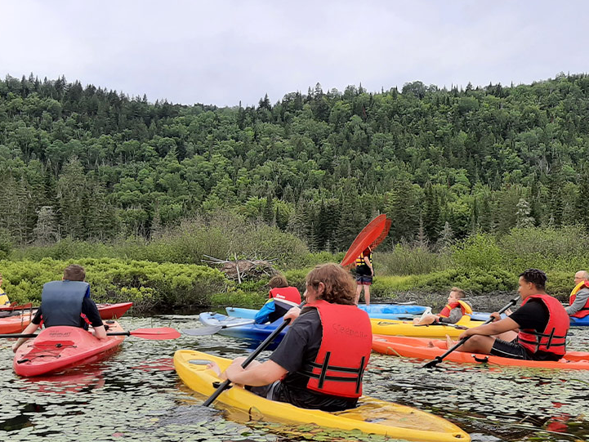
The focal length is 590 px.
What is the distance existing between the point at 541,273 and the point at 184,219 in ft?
86.8

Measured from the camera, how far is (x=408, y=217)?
221 ft

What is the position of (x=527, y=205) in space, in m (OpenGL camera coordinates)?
(24.61, 1.63, -61.44)

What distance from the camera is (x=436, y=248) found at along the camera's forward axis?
56.5 metres

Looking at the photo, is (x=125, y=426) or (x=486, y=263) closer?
(x=125, y=426)

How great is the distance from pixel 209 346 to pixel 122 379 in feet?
9.69

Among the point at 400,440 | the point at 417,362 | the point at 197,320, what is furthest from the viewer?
the point at 197,320

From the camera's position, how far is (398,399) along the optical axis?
5714 millimetres

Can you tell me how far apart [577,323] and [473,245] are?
1292 cm

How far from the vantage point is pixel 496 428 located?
455cm

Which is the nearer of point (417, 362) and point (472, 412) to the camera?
point (472, 412)

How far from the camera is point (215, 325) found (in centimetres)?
1027

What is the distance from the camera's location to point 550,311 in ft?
21.7

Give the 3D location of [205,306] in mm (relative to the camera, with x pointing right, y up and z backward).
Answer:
(-2696, -2607, -17877)

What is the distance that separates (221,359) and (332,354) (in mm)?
2740

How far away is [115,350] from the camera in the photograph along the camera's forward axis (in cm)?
874

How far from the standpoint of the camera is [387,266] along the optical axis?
28592mm

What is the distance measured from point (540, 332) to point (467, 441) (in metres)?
3.35

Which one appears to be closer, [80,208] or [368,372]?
[368,372]

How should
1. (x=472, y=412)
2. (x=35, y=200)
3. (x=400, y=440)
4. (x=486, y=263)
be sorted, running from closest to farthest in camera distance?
(x=400, y=440)
(x=472, y=412)
(x=486, y=263)
(x=35, y=200)

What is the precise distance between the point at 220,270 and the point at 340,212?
44.8m

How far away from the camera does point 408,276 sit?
2448cm

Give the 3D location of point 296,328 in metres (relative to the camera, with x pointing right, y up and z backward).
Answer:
(0.02, -0.77, -4.17)
